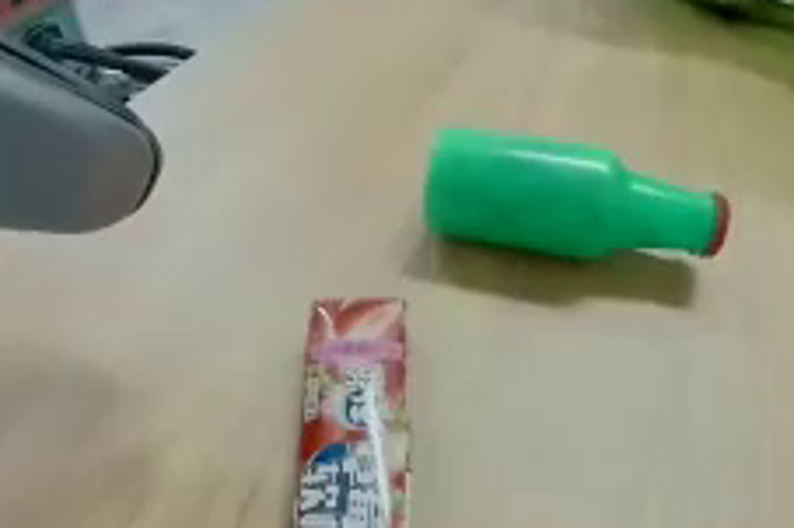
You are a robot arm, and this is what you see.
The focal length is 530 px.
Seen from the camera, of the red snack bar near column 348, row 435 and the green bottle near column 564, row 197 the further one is the green bottle.
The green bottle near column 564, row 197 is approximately 3.5 centimeters in width.
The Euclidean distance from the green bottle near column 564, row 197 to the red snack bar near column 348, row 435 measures 9.2 centimeters.
